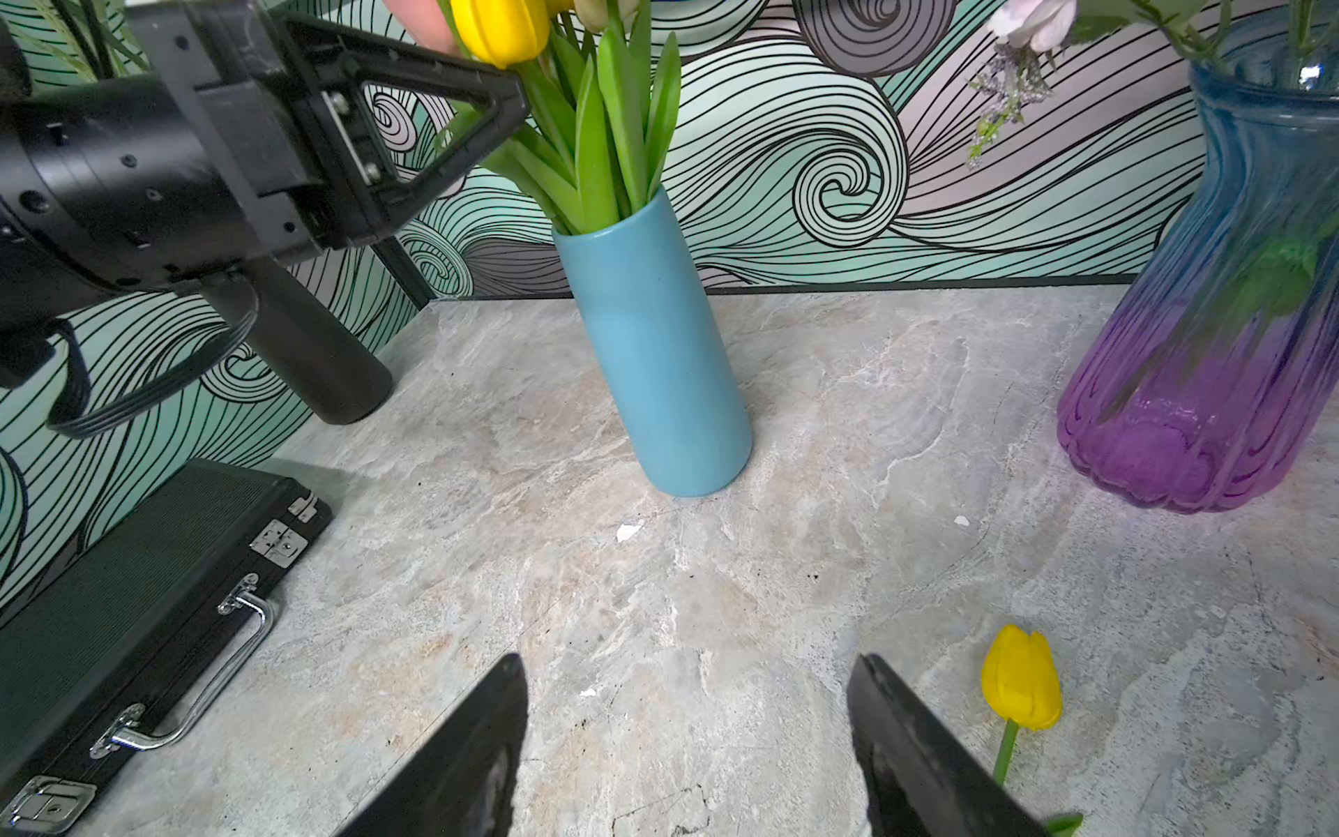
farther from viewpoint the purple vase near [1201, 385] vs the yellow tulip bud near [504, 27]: purple vase
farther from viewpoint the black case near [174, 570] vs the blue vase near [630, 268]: black case
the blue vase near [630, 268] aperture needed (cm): 8
